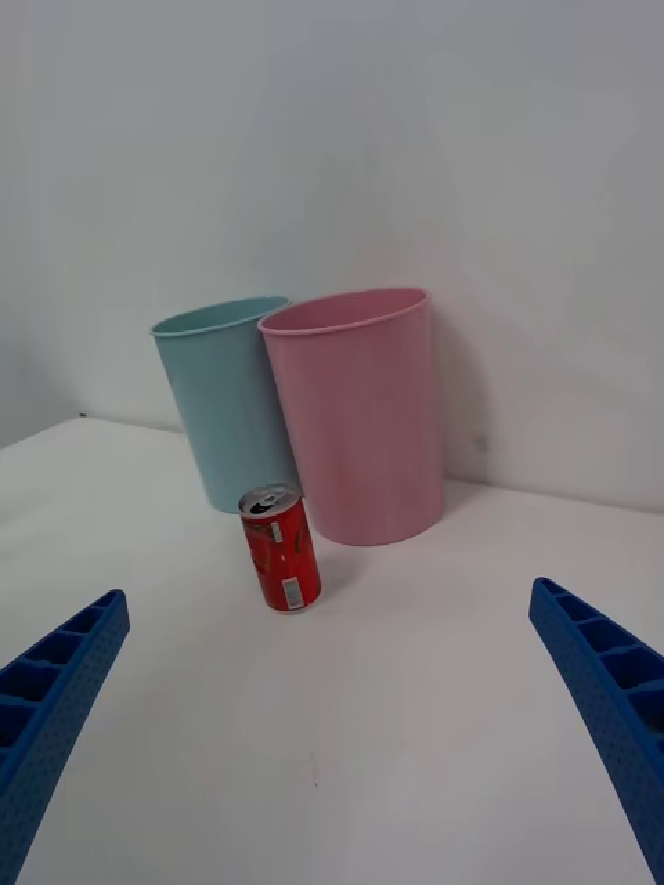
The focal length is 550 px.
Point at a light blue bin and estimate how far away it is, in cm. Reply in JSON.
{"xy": [220, 374], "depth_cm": 56.5}
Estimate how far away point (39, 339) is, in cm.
110.9
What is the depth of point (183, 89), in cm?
62.2
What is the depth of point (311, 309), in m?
0.58
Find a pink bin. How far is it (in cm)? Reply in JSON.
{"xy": [358, 394], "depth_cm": 47.4}
